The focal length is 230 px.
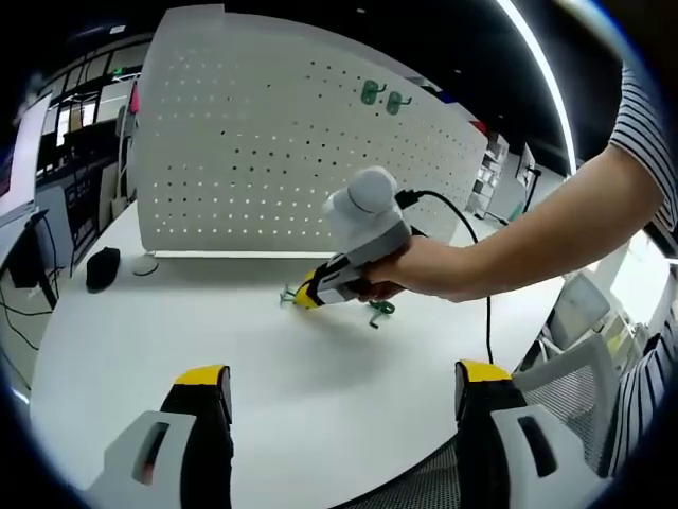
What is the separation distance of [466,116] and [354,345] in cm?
444.4

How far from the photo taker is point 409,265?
194 millimetres

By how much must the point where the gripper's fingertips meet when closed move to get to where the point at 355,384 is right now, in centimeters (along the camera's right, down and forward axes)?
(1.8, 8.3, 9.5)

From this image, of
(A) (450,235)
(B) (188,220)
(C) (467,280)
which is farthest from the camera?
(A) (450,235)

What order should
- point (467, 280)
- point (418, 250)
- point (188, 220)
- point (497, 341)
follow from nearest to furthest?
point (467, 280) < point (418, 250) < point (188, 220) < point (497, 341)

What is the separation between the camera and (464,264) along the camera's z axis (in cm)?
17.1

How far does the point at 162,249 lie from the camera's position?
11.48 inches

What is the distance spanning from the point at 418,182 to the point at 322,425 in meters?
0.446

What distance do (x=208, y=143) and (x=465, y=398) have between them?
1.219 ft

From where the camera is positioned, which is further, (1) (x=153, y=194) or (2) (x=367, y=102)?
(2) (x=367, y=102)

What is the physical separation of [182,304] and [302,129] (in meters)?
0.298

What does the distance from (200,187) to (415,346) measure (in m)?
0.390

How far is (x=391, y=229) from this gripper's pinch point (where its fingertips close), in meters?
0.110

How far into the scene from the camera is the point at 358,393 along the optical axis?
0.687 ft

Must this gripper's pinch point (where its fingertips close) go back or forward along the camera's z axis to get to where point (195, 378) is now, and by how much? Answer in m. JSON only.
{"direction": "back", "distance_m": 0.045}

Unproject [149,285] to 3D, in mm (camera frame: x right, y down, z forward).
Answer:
(-280, 36, 239)

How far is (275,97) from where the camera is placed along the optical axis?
24.5 centimetres

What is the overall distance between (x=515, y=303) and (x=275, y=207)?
64.8 centimetres

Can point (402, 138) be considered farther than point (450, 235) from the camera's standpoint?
No

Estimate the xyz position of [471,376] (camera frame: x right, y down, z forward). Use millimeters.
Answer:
(62, 54, 82)

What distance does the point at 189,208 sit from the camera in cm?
28.2

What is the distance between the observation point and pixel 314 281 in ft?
0.912

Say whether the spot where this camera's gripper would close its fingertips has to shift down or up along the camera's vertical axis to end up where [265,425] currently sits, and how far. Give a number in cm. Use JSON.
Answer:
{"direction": "down", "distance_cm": 9.7}

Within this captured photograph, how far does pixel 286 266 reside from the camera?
379 mm

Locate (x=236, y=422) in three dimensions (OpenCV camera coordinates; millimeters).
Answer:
(-93, 144, 147)

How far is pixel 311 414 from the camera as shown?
6.99 inches

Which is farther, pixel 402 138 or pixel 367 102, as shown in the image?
pixel 402 138
